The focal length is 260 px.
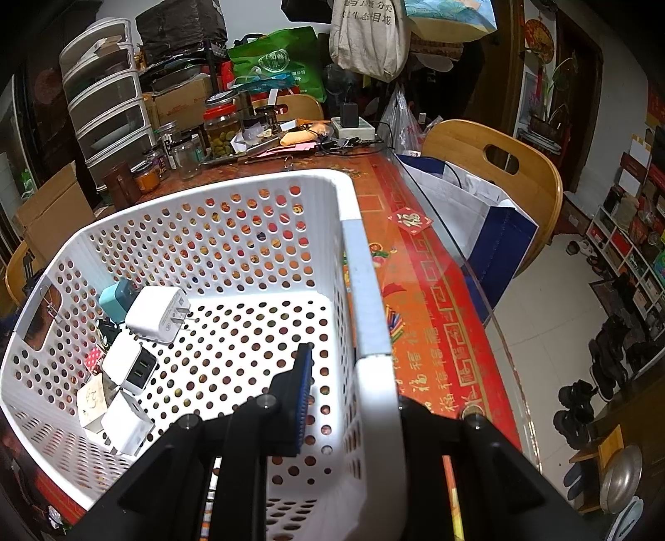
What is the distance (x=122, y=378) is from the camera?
0.169m

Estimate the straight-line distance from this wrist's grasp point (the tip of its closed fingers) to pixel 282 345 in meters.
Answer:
0.104

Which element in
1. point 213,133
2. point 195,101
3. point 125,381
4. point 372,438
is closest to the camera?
point 372,438

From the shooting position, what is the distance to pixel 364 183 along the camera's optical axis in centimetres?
46.5

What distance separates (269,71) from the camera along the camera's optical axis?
868 mm

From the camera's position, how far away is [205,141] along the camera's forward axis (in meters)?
0.594

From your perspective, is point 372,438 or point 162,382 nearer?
point 372,438

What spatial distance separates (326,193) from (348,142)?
0.518 meters

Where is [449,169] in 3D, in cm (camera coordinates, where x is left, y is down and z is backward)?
(-32.6, -31.8, -60.1)

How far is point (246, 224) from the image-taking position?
0.213 metres

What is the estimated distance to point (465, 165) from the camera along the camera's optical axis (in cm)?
58.0

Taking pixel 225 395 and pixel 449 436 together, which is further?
pixel 225 395

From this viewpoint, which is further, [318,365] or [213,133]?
[213,133]

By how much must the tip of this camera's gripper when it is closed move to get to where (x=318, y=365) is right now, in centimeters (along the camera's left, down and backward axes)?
(1.2, 3.2, -7.9)

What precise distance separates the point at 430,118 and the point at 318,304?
107.0 centimetres

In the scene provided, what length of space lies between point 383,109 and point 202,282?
100.2cm

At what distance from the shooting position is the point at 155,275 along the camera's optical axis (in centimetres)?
23.7

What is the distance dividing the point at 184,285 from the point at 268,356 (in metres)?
0.128

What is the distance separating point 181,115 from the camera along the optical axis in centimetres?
86.4

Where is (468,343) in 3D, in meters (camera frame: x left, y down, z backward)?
(-0.143, 0.061, -0.233)

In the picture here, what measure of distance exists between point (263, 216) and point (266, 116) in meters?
0.638

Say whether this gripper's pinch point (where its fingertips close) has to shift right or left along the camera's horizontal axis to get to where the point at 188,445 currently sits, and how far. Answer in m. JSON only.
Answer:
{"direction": "left", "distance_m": 0.047}

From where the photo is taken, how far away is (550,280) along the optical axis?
1.301 meters

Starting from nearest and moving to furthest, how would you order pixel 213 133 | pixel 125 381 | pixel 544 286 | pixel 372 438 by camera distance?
pixel 372 438, pixel 125 381, pixel 213 133, pixel 544 286

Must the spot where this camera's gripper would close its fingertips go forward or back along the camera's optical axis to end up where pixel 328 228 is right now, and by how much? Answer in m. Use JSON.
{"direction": "forward", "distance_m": 0.077}

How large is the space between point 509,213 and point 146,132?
3.402 ft

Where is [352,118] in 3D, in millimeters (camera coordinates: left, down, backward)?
(-62, -478, -625)
